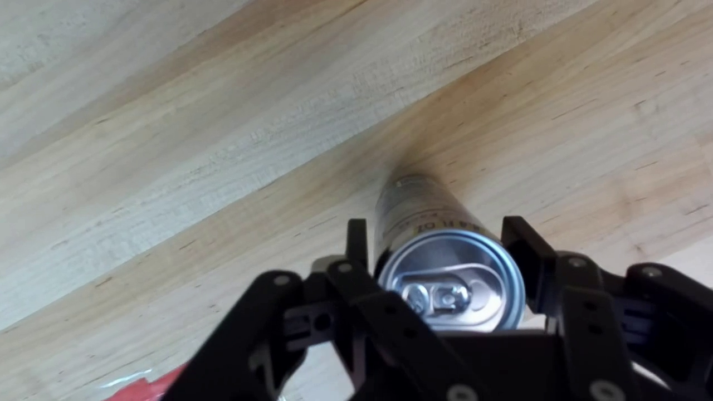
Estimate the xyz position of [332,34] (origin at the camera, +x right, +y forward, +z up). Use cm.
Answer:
(-1.6, 23.5, 9.7)

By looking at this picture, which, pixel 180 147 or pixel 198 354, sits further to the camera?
pixel 180 147

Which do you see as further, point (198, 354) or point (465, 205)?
point (465, 205)

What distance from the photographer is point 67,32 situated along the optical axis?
241 mm

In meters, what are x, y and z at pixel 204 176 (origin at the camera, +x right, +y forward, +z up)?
(-0.096, 0.253, 0.016)

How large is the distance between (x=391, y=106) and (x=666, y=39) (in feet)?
0.514

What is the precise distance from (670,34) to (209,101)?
266 millimetres

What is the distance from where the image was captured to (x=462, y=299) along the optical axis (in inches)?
5.57

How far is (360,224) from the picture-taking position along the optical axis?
0.157 metres

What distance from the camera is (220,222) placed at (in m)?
0.258

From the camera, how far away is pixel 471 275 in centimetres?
14.1

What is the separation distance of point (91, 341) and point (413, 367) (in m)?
0.285

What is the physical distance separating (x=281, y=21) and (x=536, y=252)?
18.8 cm

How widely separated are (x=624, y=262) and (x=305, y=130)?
21.1cm

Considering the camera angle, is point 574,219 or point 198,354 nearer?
point 198,354

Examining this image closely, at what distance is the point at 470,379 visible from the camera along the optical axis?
0.074 m

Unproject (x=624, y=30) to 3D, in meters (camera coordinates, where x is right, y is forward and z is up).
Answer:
(0.147, 0.228, 0.096)

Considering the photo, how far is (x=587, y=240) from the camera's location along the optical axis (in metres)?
0.250

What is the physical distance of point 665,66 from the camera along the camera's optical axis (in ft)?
0.757

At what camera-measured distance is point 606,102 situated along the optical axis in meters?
0.235

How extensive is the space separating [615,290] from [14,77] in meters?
0.327
